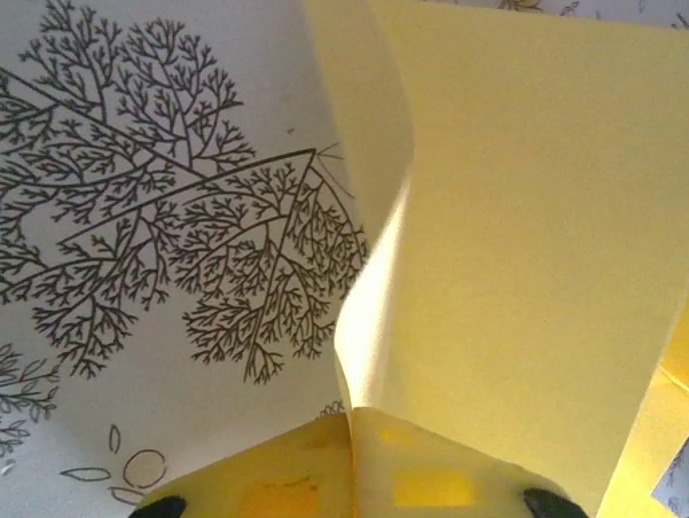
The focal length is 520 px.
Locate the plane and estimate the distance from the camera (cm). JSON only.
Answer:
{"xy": [554, 217], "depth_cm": 12.4}

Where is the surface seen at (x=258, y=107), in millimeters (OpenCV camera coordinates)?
(-16, -29, 99)

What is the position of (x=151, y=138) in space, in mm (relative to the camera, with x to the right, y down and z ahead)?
(-33, -21, 88)

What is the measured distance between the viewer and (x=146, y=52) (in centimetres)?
8.6

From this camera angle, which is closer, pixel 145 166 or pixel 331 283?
pixel 145 166

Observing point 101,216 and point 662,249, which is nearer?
point 101,216

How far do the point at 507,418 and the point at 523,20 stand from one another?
9.6 cm

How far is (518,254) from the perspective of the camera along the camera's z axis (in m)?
0.12

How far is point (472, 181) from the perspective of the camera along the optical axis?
12.0cm

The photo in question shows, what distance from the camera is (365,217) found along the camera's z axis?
0.12 metres

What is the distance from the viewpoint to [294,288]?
0.353ft

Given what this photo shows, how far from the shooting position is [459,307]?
0.12m

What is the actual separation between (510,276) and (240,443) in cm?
7.2

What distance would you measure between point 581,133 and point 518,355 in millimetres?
56

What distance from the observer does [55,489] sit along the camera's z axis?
0.09 metres

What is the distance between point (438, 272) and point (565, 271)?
0.03 meters

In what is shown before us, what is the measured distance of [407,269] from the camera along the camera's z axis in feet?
0.40
